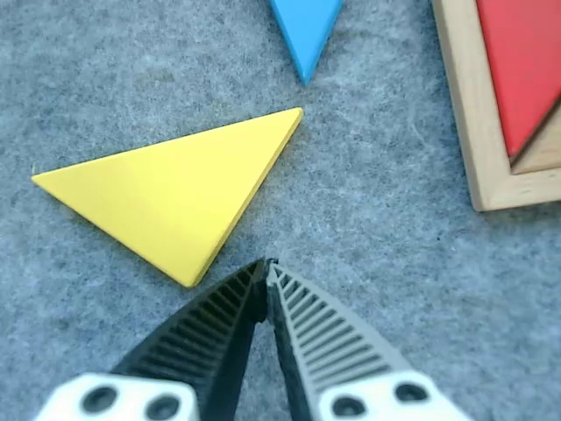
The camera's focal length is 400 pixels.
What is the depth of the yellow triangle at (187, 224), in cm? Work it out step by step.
True size: about 4.5 cm
Edge pixels: (166, 141), (201, 279)
Size in pixels = sqrt((201 - 166)^2 + (279 - 141)^2) = 142 px
Depth = focal length * true size / size in pixels = 400 * 4.5 / 142 = 12.7 cm
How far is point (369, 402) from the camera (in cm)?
6.9
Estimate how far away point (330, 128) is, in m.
0.129
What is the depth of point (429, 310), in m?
0.123
